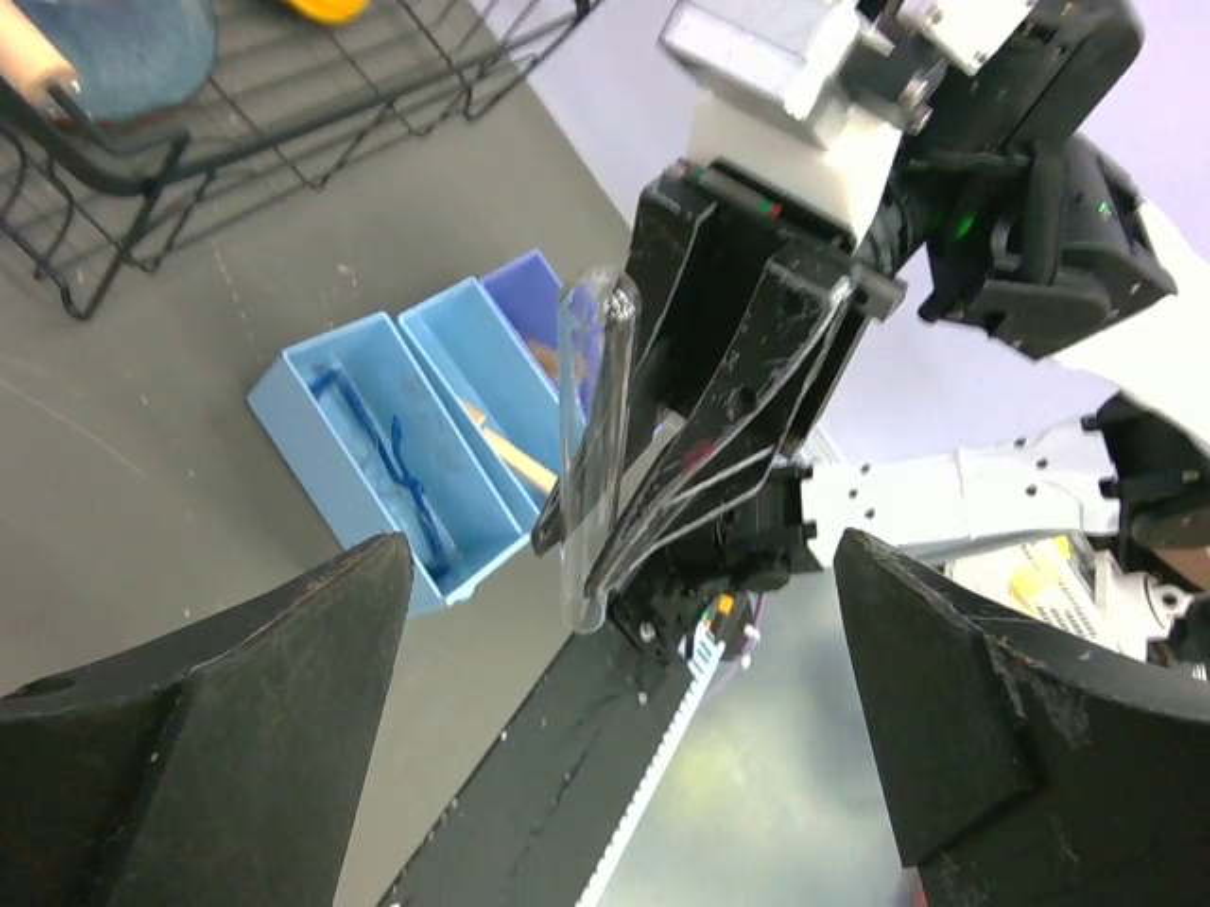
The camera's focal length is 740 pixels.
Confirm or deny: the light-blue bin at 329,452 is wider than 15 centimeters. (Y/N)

N

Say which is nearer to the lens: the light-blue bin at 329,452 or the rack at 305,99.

light-blue bin

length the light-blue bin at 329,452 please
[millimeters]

171

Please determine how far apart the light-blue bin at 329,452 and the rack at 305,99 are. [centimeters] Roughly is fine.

30

